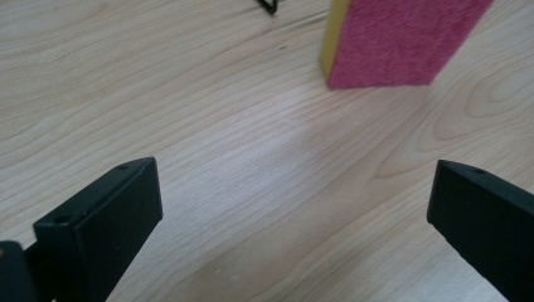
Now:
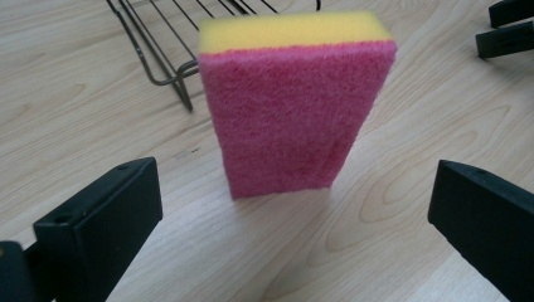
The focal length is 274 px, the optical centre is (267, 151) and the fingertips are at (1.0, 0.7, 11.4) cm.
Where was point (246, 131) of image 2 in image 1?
out of view
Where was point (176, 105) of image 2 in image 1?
[257, 9]
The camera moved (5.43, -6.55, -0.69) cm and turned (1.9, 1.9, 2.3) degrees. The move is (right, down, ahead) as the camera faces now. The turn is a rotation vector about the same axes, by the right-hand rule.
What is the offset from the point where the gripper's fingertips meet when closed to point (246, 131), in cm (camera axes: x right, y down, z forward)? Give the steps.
Match in image 1: out of view, so can't triangulate
Depth ≈ 11.7 cm
Right of the camera = (x − centre x) × depth / focal length = (246 − 267) × 11.7 / 274 = -0.9 cm
Down from the camera = (y − centre y) × depth / focal length = (131 − 151) × 11.7 / 274 = -0.9 cm
Offset = (right, down, depth) − fingertips = (-0.9, -0.9, 11.7) − (1.0, 0.7, 11.4) = (-1.9, -1.6, 0.3) cm
Between the fingers? maybe
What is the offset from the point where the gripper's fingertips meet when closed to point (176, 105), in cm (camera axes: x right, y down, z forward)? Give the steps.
Match in image 1: (257, 9)
Lens distortion: small
Without the rotation = (257, 9) rotated by (-1.9, -1.9, -2.3) degrees = (243, 21)
Disparity in y = 21 − 105 = -84 px
Pixels from centre = 21 − 151 = -130 px
Depth = (focal length × move down − pixels from centre × move ahead) / disparity = (274 × (-6.55) − (-130) × (-0.69)) / (-84) = (-1794.7 − 89.7) / (-84) = -1884.4 / (-84) = 22.4 cm
Right of the camera = (x − centre x) × depth / focal length = (176 − 267) × 22.4 / 274 = -7.4 cm
Down from the camera = (y − centre y) × depth / focal length = (105 − 151) × 22.4 / 274 = -3.8 cm
Offset = (right, down, depth) − fingertips = (-7.4, -3.8, 22.4) − (1.0, 0.7, 11.4) = (-8.4, -4.5, 11.0) cm
Between the fingers? no
